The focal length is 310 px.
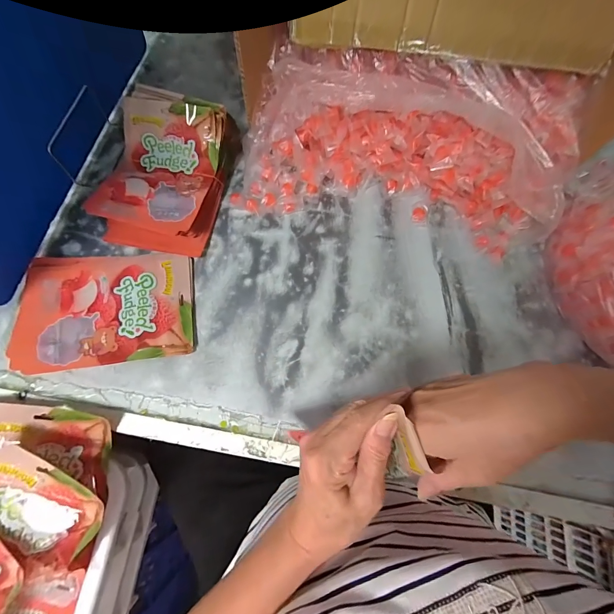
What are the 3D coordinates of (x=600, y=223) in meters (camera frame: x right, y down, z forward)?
(0.430, -0.122, 0.449)

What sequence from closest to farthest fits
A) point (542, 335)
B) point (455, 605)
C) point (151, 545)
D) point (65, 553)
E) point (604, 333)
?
point (455, 605), point (65, 553), point (604, 333), point (542, 335), point (151, 545)

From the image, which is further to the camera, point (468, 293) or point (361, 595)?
point (468, 293)

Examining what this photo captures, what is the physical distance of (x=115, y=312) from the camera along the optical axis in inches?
17.35

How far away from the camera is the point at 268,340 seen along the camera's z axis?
1.461 feet

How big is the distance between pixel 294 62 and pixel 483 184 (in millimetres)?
350

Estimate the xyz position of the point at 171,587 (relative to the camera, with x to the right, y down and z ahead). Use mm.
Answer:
(-297, 614, 669)

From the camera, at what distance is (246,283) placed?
1.557 feet

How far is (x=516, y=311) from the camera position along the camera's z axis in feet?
1.598

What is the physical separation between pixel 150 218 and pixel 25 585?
0.464 m

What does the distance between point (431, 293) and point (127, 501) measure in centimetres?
55.2

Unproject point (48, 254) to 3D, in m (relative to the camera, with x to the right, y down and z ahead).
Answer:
(-0.406, -0.083, 0.480)

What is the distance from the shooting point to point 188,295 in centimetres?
45.7

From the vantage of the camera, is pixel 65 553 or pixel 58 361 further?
pixel 58 361

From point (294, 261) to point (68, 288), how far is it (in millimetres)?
338

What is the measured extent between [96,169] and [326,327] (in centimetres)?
49.3

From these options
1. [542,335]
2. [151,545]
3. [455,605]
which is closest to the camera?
[455,605]

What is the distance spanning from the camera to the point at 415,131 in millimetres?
493

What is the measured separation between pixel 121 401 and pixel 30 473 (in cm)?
10.8

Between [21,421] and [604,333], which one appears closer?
[21,421]

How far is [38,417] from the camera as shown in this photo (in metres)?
0.378

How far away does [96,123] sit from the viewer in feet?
1.801

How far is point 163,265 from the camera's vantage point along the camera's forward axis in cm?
46.2
